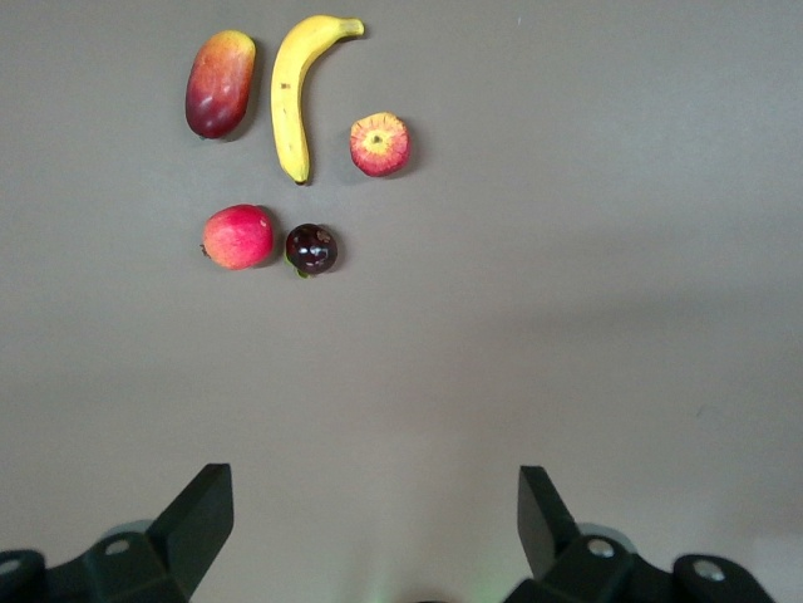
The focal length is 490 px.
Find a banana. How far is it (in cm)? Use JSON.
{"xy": [297, 92], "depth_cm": 54.7}
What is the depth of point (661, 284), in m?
0.592
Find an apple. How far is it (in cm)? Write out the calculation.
Pixel: (378, 143)
Opposite edges: (372, 114), (387, 175)
Size in pixels = √((387 − 372)² + (175 − 114)²) = 63 px
Physical size ≈ 6.5 cm
Depth = focal length × physical size ÷ size in pixels = 490 × 6.5 ÷ 63 = 50.6 cm
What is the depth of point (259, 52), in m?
0.570
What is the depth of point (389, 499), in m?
0.677
